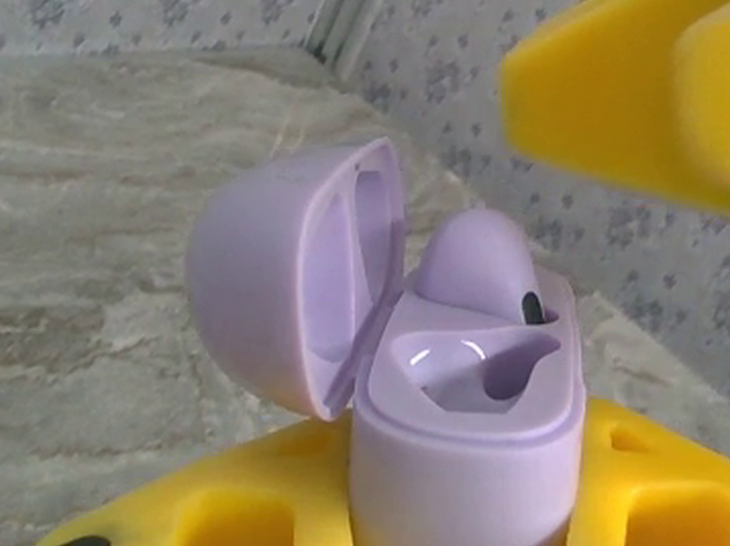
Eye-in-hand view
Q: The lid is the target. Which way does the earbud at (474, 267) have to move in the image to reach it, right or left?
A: left
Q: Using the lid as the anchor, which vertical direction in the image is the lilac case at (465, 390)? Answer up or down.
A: down
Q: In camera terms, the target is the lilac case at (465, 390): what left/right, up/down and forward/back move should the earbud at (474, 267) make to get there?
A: 0.1 centimeters to the left, 1.0 centimeters down, 0.5 centimeters back
